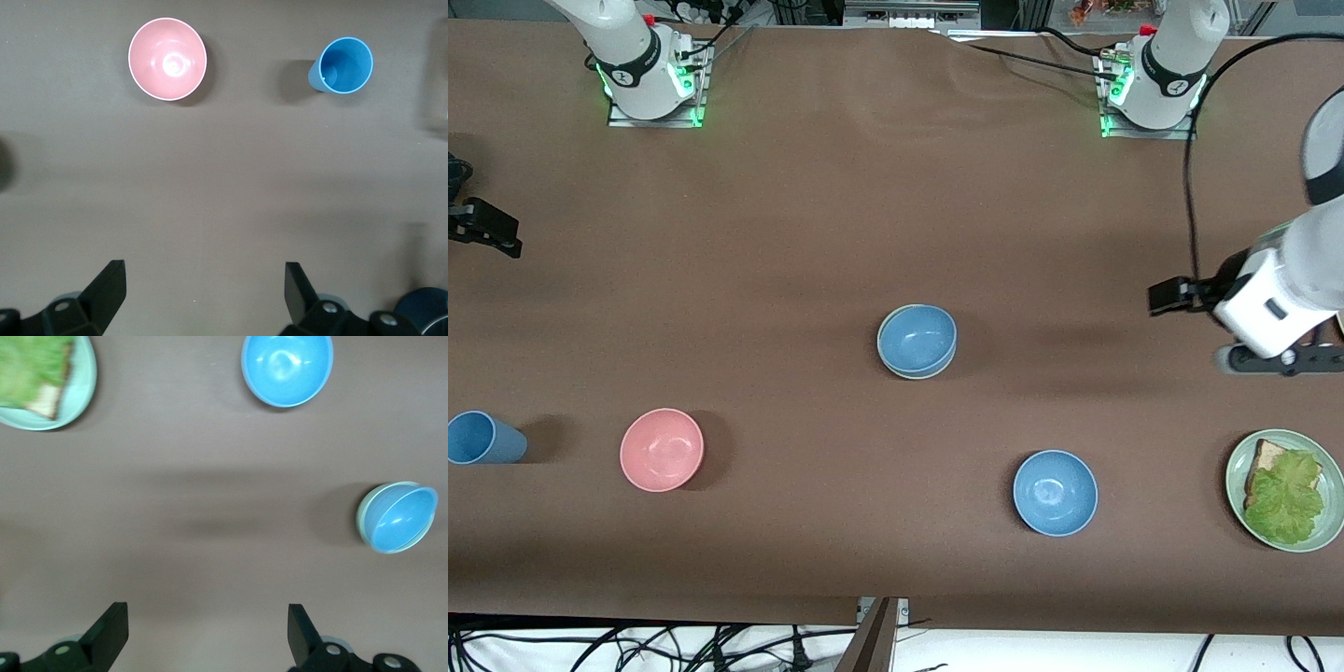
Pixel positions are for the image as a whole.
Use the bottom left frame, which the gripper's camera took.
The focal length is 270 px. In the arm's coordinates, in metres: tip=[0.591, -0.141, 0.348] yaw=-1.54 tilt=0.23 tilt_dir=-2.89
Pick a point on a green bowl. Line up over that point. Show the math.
Green bowl: at (363, 521)
Where the gripper would land: (210, 481)
Error right in the image ~ 0.271 m
Error up in the image ~ -0.069 m
Image right, in the arm's axes = (cos(yaw), sin(yaw)) = (cos(-1.54), sin(-1.54)) = (0.031, -1.000)
Image up, in the arm's axes = (-sin(yaw), cos(yaw)) = (1.000, 0.031)
Move = error right * image right + error up * image up = 0.271 * (0.031, -1.000) + (-0.069) * (1.000, 0.031) = (-0.061, -0.273) m
Target = tip + move = (0.591, -0.141) + (-0.061, -0.273) = (0.530, -0.414) m
Length of the move = sqrt((-0.061)**2 + (-0.273)**2) = 0.280 m
Lined up before moving (within 0.02 m)? 0.280 >= 0.02, so no
